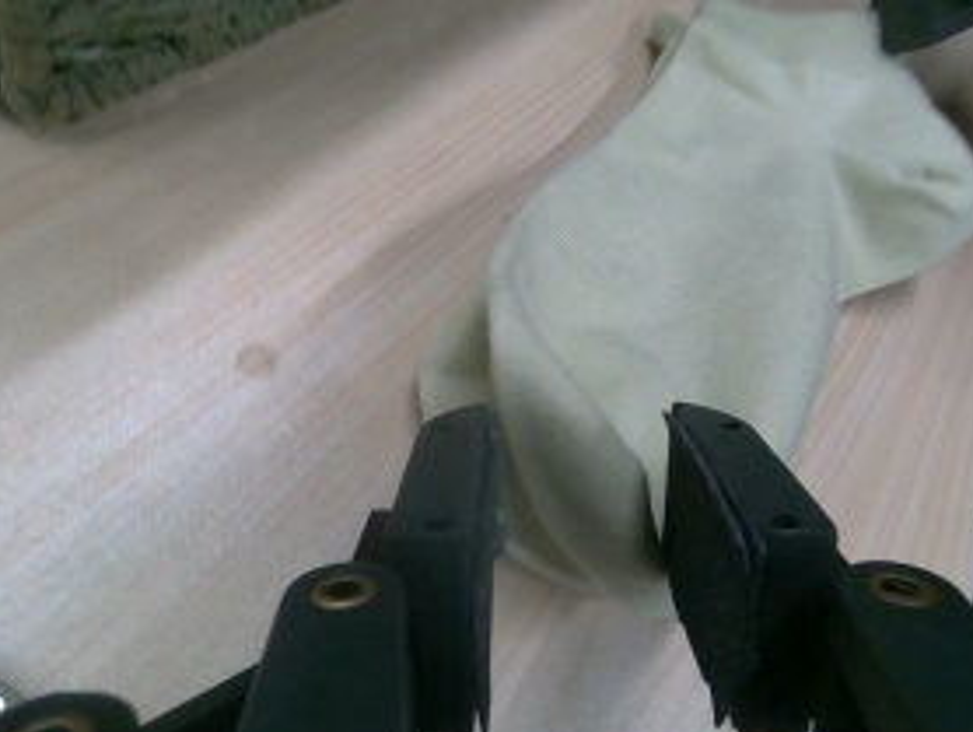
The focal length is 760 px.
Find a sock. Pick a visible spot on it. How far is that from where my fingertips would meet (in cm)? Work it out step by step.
Where the fingertips would meet: at (573, 470), depth ≈ 11.4 cm
Sock: at (712, 264), depth ≈ 16.5 cm
Forward = object depth - fingertip depth = 16.5 - 11.4 = 5.1 cm
Right of the fingertips ≈ 3.5 cm
Down from the fingertips ≈ -4.1 cm
Total distance = √(forward² + right² + down²) = √(5.1² + 3.5² + (-4.1)²) = 7.4 cm
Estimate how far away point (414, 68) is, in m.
0.163
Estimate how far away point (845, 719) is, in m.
0.069
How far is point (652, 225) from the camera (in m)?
0.166
